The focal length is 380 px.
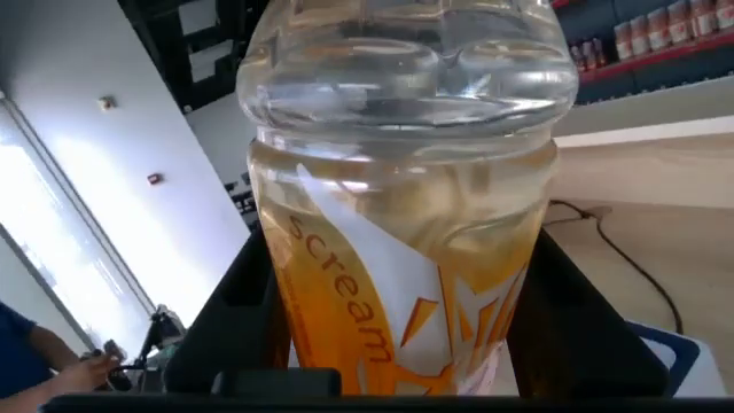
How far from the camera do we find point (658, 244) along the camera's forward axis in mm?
507

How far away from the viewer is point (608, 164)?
610 mm

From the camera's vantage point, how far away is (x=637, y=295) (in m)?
0.446

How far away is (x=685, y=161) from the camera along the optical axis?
0.498 meters

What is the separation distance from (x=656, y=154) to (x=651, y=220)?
0.102 meters

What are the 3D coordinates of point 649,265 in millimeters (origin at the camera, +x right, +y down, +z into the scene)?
(362, 72, 480)

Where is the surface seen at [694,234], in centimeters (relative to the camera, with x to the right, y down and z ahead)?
(42.8, 3.2, 49.0)

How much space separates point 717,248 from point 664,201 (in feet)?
0.396

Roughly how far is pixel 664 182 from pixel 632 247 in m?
0.108

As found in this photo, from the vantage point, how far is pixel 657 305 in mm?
418

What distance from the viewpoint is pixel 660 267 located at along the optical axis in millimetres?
469

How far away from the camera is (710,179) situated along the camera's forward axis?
485 millimetres

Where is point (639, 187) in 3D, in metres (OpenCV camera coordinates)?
(0.423, -0.035, 0.582)

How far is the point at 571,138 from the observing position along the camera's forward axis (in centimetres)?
55.6

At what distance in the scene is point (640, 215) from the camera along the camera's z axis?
0.585 meters
